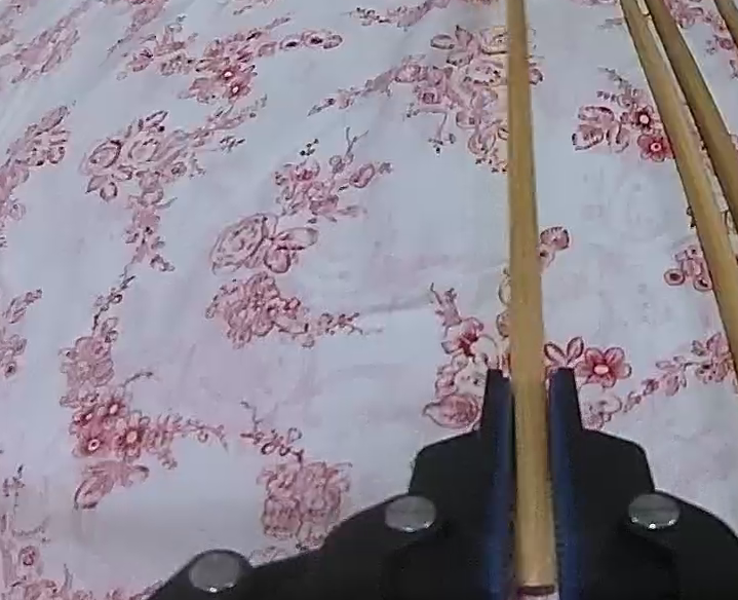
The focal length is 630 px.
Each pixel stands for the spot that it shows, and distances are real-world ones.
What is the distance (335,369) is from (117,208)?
0.10m

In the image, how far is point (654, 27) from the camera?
0.638 feet

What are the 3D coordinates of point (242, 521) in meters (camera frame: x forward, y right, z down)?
(0.129, -0.029, 0.047)

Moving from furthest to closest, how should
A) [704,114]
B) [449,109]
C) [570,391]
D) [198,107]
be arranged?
[198,107], [449,109], [704,114], [570,391]

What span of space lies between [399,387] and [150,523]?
6.6cm

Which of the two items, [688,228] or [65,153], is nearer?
[688,228]

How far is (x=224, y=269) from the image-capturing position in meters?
0.17

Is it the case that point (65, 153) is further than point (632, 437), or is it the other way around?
point (65, 153)

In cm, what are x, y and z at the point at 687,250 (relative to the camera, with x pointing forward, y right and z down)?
(14.2, 7.8, -1.2)

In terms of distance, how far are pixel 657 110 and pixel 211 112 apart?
148 mm

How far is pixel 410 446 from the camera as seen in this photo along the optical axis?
0.428ft

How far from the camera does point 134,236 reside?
18.2 centimetres

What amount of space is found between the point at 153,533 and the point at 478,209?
0.11 metres

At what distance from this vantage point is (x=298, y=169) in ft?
0.60

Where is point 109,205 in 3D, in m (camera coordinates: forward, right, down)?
(0.192, -0.086, -0.028)

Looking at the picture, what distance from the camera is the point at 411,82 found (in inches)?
7.71

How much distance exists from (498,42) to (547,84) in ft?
0.10

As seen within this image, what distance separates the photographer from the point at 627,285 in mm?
140

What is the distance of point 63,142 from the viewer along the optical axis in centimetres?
22.0

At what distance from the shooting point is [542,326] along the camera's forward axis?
133mm

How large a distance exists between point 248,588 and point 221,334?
0.09 m

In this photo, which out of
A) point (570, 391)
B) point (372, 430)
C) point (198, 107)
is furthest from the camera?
point (198, 107)

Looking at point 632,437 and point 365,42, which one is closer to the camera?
point 632,437
